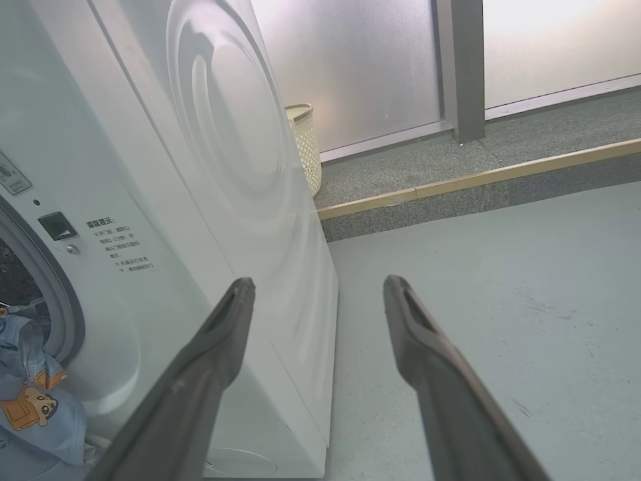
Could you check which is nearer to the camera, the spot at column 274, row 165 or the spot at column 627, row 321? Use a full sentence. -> Between the spot at column 274, row 165 and the spot at column 627, row 321, the one that comes first in depth is the spot at column 274, row 165.
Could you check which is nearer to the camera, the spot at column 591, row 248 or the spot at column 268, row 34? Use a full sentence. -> Between the spot at column 591, row 248 and the spot at column 268, row 34, the one that comes first in depth is the spot at column 591, row 248.
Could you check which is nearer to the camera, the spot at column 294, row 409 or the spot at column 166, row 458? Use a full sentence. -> Between the spot at column 294, row 409 and the spot at column 166, row 458, the one that comes first in depth is the spot at column 166, row 458.
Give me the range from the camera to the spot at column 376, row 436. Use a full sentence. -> From the viewpoint of this photo, the spot at column 376, row 436 is 55.6 cm away.
